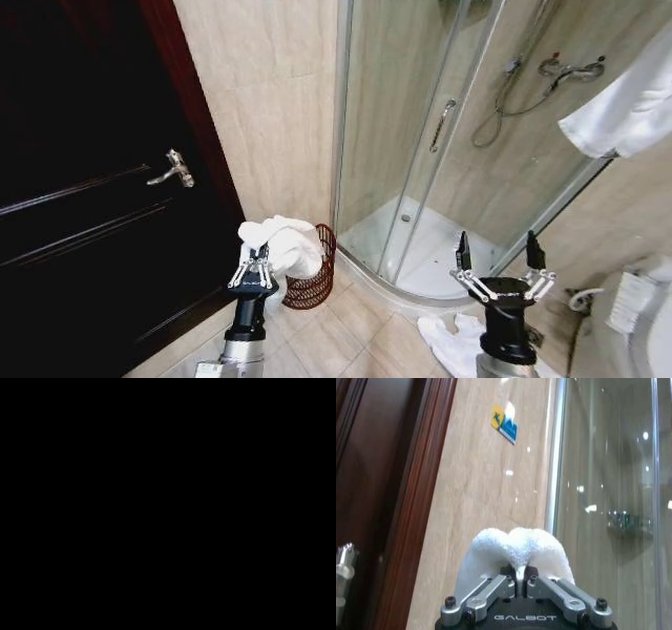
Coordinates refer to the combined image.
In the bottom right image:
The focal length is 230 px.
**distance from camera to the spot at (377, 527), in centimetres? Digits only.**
58.1

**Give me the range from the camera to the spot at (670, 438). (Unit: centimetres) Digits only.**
72.6

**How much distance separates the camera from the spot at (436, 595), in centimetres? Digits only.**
58.7

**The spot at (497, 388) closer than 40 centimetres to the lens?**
no

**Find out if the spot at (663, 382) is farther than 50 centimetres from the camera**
yes

